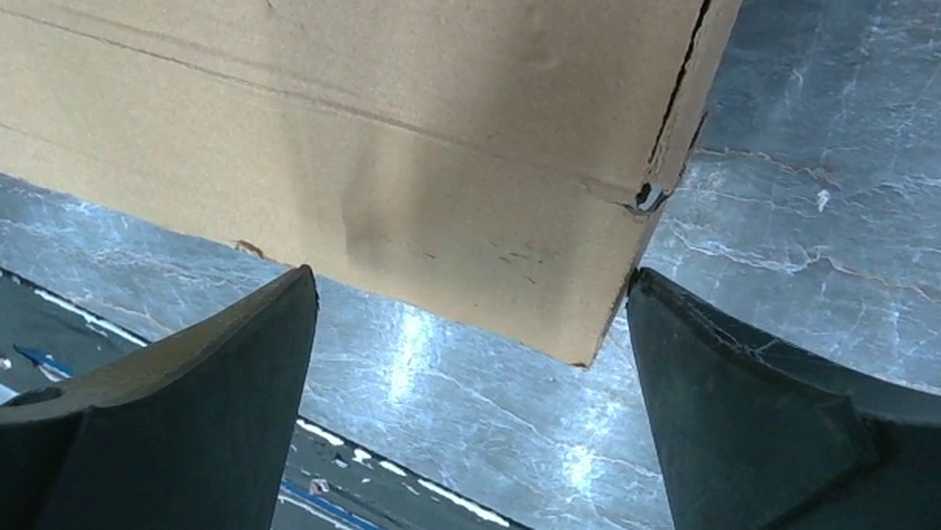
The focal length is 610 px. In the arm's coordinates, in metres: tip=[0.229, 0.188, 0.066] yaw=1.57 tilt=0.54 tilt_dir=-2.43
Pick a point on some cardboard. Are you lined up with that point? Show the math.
Cardboard: at (406, 66)
Where the gripper would land: (469, 283)
Gap right in the picture ≈ -0.009 m
Gap up in the picture ≈ 0.055 m
Picture right, in the arm's axes = (cos(yaw), sin(yaw)) = (cos(1.57), sin(1.57)) = (0.001, 1.000)
Picture up, in the arm's axes = (-sin(yaw), cos(yaw)) = (-1.000, 0.001)
Move = gap right * picture right + gap up * picture up = -0.009 * (0.001, 1.000) + 0.055 * (-1.000, 0.001) = (-0.055, -0.009) m
New position = tip + move = (0.229, 0.188) + (-0.055, -0.009) = (0.174, 0.179) m
Length of the move = sqrt((-0.055)^2 + (-0.009)^2) = 0.056 m
Lined up (within 0.02 m)? 0.056 >= 0.02, so no
